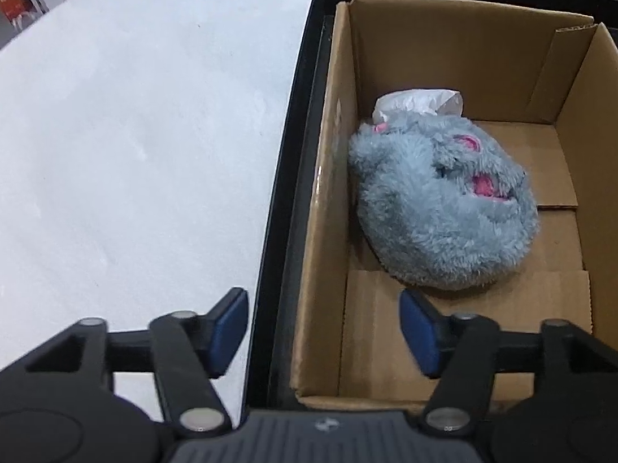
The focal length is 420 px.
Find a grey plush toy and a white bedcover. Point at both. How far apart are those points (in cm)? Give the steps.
Grey plush toy: at (444, 209), depth ~ 17.8 cm
White bedcover: at (105, 135), depth ~ 33.4 cm
Difference across the image ~ 25.4 cm
Depth difference = 33.4 - 17.8 = 15.6 cm
Distance = sqrt(difference across the image**2 + depth difference**2) = sqrt(25.4**2 + 15.6**2) = 29.8 cm
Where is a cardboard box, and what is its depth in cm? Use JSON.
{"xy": [607, 135], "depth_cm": 19.2}
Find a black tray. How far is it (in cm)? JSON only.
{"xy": [284, 181], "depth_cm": 25.9}
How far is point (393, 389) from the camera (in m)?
0.20
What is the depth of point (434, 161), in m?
0.19
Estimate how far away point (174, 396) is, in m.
0.06
